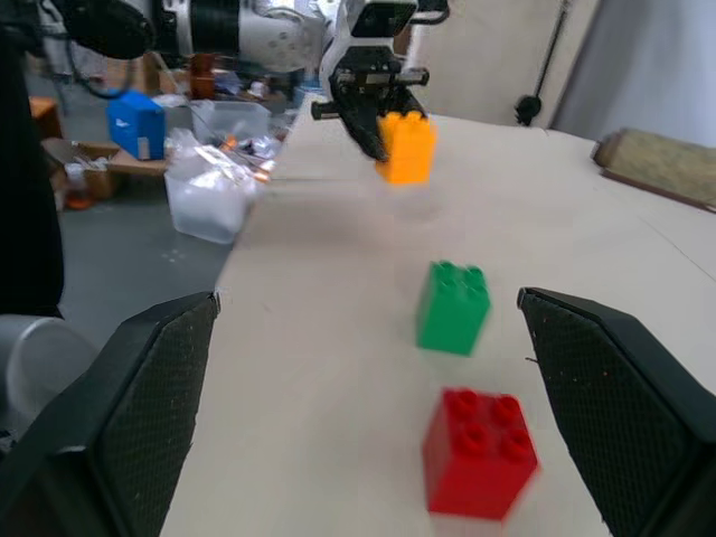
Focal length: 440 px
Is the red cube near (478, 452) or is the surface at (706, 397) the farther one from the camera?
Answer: the red cube near (478, 452)
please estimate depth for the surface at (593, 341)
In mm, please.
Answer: about 75 millimetres
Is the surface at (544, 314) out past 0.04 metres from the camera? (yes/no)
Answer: yes
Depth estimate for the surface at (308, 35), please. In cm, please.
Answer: about 34.2 centimetres
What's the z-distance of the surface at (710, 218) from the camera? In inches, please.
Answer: about 20.7 inches
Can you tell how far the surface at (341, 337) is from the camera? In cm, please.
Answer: about 25.0 centimetres
